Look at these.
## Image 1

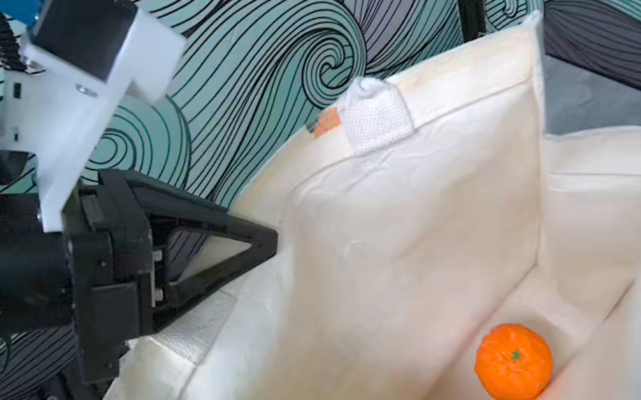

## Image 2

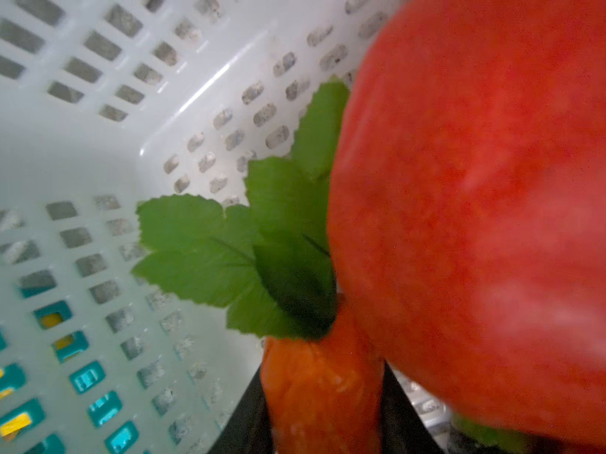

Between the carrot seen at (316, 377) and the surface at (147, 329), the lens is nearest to the carrot seen at (316, 377).
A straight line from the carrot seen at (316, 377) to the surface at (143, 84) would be 0.106 metres long.
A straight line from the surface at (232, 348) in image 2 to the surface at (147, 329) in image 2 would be 0.035 metres long.
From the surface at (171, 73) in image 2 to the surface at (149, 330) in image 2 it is 0.087 metres.
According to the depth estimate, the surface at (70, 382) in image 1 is 0.645 metres from the camera.
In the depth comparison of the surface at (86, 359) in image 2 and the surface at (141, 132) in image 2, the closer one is the surface at (86, 359) in image 2.
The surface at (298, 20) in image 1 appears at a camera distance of 0.649 metres.
